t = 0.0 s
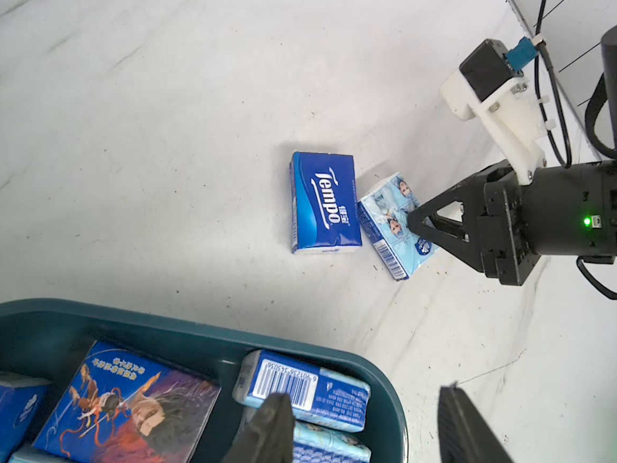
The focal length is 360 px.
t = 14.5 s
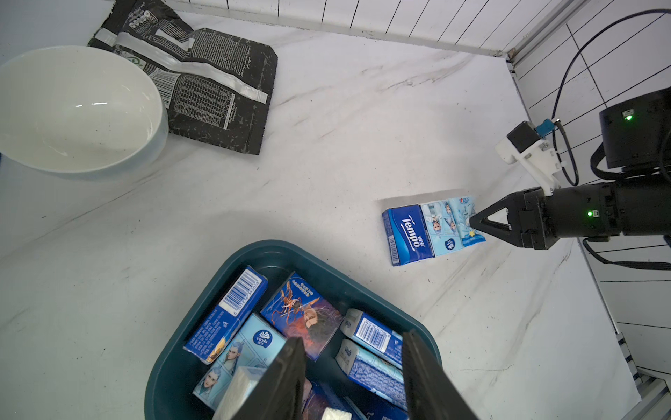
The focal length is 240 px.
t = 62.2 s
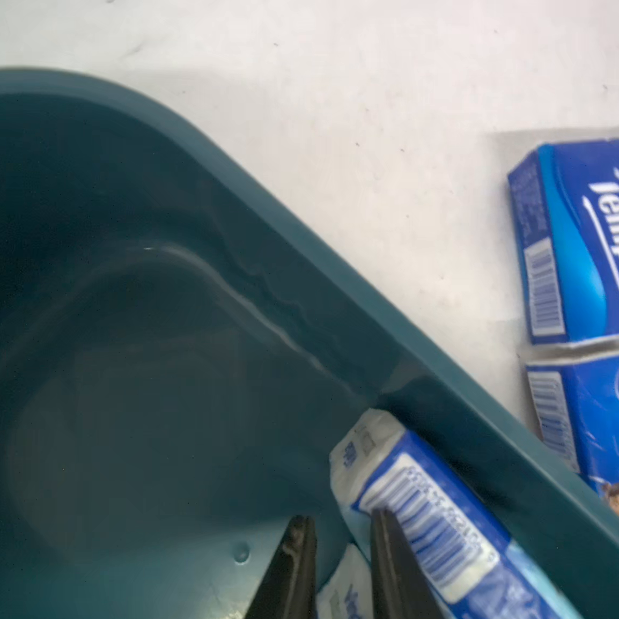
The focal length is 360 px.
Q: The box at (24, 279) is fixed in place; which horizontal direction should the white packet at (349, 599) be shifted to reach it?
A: left
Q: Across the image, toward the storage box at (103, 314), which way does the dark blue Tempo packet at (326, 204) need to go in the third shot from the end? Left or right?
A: left
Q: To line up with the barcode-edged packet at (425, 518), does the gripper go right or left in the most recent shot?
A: right
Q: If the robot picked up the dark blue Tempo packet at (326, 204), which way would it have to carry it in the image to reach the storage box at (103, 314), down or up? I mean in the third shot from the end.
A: down
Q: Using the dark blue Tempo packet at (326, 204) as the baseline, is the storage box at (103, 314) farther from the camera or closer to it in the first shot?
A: closer
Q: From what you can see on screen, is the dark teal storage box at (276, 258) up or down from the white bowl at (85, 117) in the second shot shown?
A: down
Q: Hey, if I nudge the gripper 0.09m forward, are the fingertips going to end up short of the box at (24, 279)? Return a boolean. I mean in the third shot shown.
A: false
